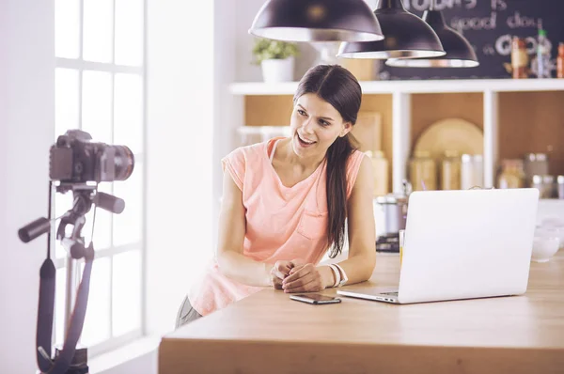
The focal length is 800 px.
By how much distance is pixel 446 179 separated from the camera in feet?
15.1

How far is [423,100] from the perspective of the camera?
4.83m

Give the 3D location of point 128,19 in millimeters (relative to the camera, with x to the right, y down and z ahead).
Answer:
(-800, -873, 4152)

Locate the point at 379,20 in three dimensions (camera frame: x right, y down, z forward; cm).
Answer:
(32, -55, 261)

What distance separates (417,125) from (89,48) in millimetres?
2061

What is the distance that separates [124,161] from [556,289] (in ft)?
3.92

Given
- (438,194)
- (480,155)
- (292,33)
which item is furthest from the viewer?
(480,155)

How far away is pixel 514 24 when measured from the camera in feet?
15.3

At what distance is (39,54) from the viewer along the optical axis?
9.76 feet

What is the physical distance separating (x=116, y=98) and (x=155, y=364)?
4.41 ft

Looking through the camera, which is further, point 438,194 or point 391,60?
point 391,60

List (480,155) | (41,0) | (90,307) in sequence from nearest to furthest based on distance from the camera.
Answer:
(41,0) < (90,307) < (480,155)

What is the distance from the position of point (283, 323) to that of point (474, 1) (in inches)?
141

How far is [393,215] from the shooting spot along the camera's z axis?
3180mm

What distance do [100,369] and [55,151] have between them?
2289mm

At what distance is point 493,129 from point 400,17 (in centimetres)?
200

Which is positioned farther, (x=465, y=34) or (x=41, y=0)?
(x=465, y=34)

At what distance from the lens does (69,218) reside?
155 centimetres

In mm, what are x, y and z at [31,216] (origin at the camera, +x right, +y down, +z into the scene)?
(-924, 109, 2943)

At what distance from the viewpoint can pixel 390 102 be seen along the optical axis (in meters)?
4.82

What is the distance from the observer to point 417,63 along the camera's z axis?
10.3 ft

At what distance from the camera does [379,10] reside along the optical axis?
2658mm

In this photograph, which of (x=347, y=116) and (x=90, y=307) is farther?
(x=90, y=307)
